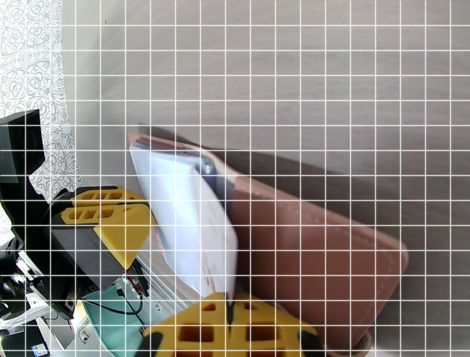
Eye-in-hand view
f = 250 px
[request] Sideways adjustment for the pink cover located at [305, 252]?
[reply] Right by 0.019 meters.
